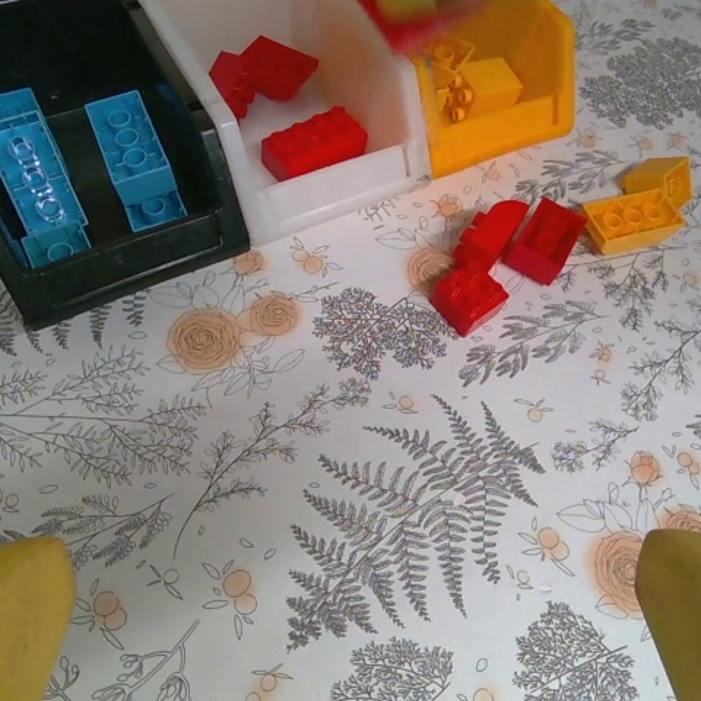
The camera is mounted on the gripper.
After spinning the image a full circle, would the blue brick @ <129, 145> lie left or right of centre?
left

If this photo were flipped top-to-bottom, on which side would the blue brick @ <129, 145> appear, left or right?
left

